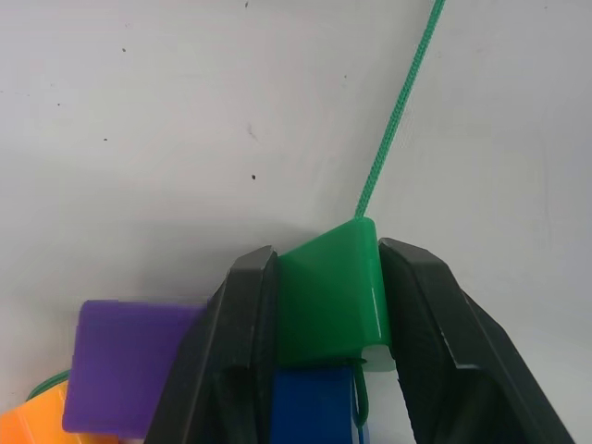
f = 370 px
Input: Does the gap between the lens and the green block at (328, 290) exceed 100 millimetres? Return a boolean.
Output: False
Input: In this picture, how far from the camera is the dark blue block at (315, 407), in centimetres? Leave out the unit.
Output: 8.4
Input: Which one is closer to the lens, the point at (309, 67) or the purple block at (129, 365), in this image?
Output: purple block at (129, 365)
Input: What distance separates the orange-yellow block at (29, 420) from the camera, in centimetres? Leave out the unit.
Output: 9.5
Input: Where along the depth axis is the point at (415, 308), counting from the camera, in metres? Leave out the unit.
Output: 0.067
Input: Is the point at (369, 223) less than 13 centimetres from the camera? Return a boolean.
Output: True
